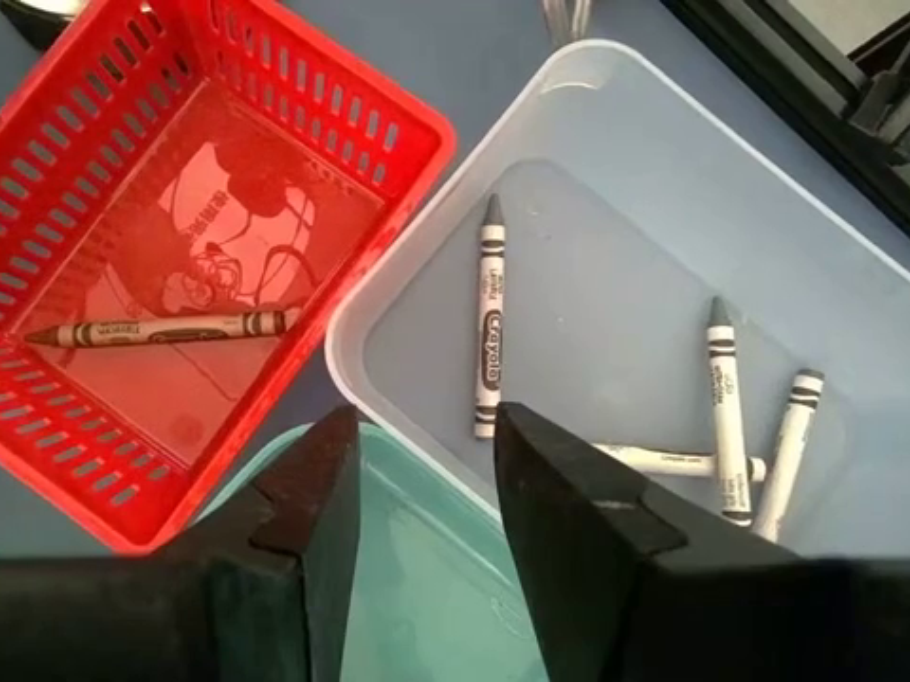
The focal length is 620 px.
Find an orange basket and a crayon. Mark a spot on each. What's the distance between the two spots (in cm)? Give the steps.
Orange basket: at (194, 177), depth ~ 22.9 cm
Crayon: at (490, 319), depth ~ 21.9 cm
Gap in the image plane ~ 12.0 cm
Depth gap = 22.9 - 21.9 = 1.0 cm
Distance = sqrt(gap in the image plane**2 + depth gap**2) = sqrt(12.0**2 + 1.0**2) = 12.0 cm
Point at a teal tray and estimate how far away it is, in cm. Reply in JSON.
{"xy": [438, 618], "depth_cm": 21.7}
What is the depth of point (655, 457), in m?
0.21
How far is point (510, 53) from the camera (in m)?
0.24
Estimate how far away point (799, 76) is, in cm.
22.0
